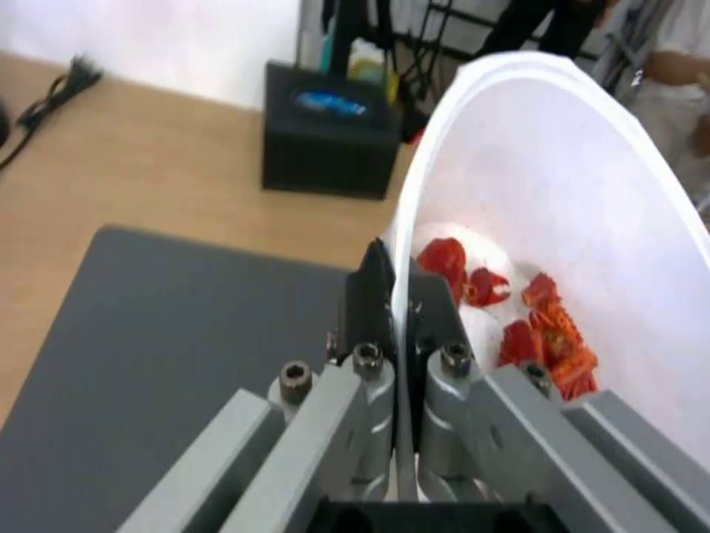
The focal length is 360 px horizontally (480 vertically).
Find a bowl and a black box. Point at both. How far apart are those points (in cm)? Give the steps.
Bowl: at (577, 185), depth ≈ 20.7 cm
Black box: at (328, 132), depth ≈ 51.3 cm
Gap in the image plane ≈ 20.0 cm
Depth gap = 51.3 − 20.7 = 30.6 cm
Total distance = √(gap in the image plane² + depth gap²) = √(20.0² + 30.6²) = 36.6 cm
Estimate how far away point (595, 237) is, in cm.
21.5
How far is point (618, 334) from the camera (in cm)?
21.5
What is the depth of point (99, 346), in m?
0.379
